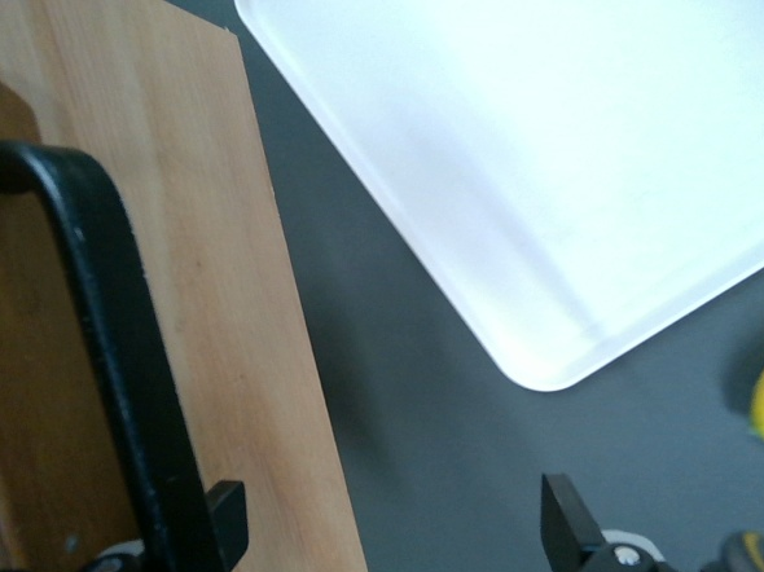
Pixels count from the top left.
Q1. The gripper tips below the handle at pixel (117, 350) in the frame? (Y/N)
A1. Y.

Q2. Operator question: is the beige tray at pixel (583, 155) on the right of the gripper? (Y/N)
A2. Y.

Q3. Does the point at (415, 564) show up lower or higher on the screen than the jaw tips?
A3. Lower.

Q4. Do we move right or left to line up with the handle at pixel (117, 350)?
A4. Left.

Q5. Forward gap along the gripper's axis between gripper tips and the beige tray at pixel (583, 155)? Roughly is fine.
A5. Approximately 0.17m.

